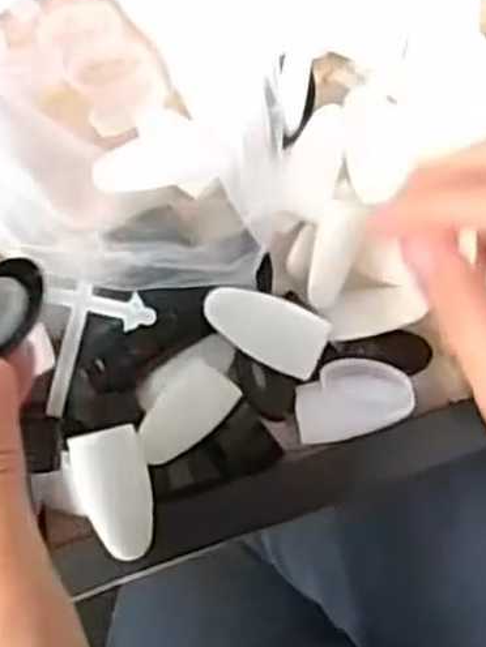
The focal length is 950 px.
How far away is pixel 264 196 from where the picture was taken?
35.0 cm

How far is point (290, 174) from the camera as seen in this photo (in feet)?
1.155

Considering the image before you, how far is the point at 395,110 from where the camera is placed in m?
0.350

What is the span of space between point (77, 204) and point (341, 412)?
12.6cm

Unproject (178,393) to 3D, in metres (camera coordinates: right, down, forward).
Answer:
(-0.024, 0.026, 0.349)

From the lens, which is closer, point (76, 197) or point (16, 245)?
point (16, 245)

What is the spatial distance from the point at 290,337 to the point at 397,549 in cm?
12.9

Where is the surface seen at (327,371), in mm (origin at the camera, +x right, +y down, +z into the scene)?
(31, 17, 348)

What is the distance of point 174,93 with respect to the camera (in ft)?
1.238

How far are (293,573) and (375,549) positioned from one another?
0.049 m

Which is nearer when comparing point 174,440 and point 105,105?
point 174,440

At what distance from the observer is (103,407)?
36.0 centimetres

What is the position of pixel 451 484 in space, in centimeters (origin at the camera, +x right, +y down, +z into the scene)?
(9.0, 7.0, 40.9)

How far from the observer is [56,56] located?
38.5 centimetres

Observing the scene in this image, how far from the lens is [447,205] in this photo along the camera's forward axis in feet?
0.848

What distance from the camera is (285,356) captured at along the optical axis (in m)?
0.351

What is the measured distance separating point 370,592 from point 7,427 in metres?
0.236

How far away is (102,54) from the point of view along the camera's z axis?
385 millimetres

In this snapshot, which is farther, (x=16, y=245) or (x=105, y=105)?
(x=105, y=105)

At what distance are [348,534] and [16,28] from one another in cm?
25.7

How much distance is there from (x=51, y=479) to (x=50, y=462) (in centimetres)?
1.5
